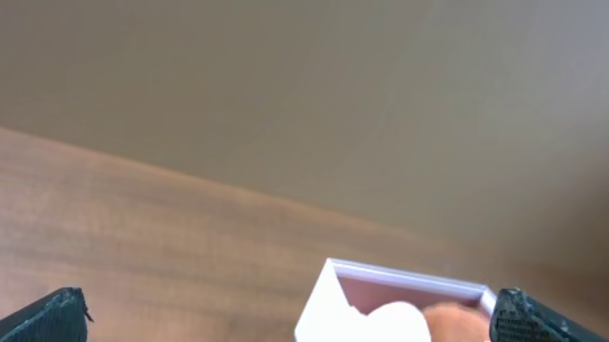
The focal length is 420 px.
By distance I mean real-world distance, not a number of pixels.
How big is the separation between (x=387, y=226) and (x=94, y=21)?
0.543 meters

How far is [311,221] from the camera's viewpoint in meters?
0.651

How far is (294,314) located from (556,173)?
1.838 ft

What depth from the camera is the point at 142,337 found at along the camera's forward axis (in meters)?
0.353

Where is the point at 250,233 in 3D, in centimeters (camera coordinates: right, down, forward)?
(-7.2, 8.2, 55.9)

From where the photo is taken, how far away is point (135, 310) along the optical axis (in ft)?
1.230

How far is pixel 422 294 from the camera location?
1.429 ft

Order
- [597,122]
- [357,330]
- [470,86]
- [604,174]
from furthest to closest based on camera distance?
[604,174], [597,122], [470,86], [357,330]

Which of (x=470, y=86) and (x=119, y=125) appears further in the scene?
(x=470, y=86)

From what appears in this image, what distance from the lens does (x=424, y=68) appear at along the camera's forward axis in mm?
627

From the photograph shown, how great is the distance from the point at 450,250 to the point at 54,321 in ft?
2.394

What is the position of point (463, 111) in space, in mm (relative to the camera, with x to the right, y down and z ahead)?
(250, -94, 668)

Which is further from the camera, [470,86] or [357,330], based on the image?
[470,86]

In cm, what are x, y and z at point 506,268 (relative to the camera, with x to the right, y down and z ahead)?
(35.7, 17.2, 75.8)

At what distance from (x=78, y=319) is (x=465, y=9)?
2.074ft

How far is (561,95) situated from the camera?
2.234 feet

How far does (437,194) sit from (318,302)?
41.4 centimetres

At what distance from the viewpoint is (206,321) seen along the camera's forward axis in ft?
1.294

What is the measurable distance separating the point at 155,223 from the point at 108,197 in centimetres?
7.1

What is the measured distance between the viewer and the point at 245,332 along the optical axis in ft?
1.314

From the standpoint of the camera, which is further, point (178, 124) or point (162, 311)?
point (178, 124)

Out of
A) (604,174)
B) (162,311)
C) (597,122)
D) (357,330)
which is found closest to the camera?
(357,330)

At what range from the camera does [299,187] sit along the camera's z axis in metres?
0.685
